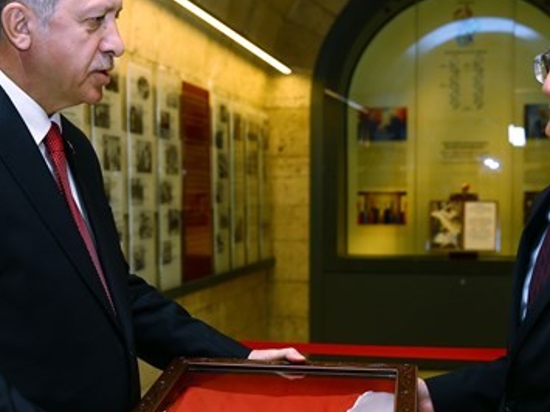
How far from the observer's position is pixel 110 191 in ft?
18.3

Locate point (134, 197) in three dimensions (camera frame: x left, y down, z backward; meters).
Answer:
(0.93, -0.05, -5.90)

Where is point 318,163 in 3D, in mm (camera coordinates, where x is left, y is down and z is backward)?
(-460, -449, -9382)

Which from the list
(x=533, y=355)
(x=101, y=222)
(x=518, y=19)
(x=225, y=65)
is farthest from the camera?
(x=518, y=19)

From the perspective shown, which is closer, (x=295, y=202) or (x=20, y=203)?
(x=20, y=203)

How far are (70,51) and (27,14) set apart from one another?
0.12 m

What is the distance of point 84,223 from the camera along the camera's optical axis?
7.15ft

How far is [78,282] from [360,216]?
25.7ft

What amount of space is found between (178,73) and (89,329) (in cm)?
487

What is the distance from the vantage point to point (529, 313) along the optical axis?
6.49 ft

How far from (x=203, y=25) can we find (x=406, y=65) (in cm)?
307

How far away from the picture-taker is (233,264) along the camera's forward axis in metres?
8.07

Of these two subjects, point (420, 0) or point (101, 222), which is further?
point (420, 0)

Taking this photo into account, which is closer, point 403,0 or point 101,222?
point 101,222

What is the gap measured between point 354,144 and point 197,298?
328cm

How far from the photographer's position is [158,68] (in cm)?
631

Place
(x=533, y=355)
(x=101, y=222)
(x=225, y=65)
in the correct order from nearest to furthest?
(x=533, y=355) < (x=101, y=222) < (x=225, y=65)

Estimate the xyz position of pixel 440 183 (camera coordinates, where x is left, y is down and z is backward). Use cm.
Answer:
(-178, -24, -948)

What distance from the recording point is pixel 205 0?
7.21m

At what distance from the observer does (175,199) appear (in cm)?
665

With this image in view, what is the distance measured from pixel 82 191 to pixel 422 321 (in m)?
7.27

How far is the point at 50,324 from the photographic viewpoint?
1941mm

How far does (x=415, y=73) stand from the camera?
9.51 meters
